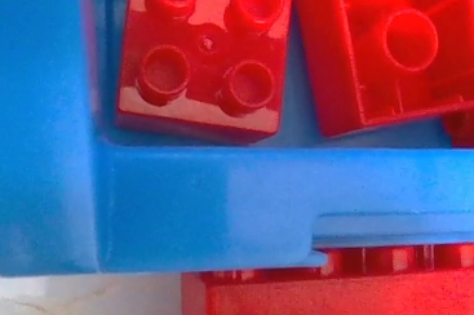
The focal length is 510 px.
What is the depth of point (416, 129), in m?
0.127
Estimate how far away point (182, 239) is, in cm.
6.1
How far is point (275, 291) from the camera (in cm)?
9.1
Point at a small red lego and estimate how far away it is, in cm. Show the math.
Location: (208, 8)
Edge pixels: (127, 17), (286, 35)
Apparent size = sqrt((286 - 127)^2 + (35 - 17)^2) = 160 px
True size ≈ 3.1 cm
Distance = focal length * true size / apparent size = 510 * 3.1 / 160 = 9.9 cm
